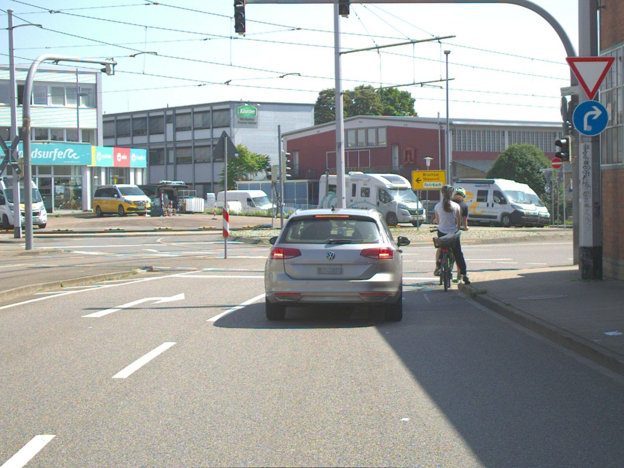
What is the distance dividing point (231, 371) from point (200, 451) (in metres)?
3.94

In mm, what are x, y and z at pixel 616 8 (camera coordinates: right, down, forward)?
(5217, -3842, 22962)

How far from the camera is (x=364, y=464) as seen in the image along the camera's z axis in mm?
7947

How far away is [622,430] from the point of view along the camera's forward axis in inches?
360

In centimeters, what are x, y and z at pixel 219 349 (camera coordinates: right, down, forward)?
(-98, 122, 1419)

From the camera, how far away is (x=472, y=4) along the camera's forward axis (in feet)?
104

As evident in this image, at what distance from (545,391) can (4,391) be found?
443cm

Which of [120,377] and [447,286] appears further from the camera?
[447,286]

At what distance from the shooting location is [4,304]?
2087 centimetres

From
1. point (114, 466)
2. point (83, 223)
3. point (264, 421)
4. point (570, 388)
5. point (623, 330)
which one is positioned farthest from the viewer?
point (83, 223)

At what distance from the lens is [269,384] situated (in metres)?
11.4

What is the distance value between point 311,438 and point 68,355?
542cm

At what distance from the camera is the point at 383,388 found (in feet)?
37.0

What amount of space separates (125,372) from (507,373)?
3.51 meters

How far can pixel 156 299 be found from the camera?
70.4 feet

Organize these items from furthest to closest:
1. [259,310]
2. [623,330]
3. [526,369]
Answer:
[259,310]
[623,330]
[526,369]

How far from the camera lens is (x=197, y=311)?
19.2 metres

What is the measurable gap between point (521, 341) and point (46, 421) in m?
6.99

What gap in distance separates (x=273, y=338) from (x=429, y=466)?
764 cm

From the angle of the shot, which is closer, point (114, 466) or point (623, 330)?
point (114, 466)

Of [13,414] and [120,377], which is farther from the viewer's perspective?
[120,377]

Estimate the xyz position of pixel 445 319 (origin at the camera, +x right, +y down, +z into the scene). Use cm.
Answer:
(178, 113, 1785)

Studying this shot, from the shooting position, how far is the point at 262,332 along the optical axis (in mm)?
16156
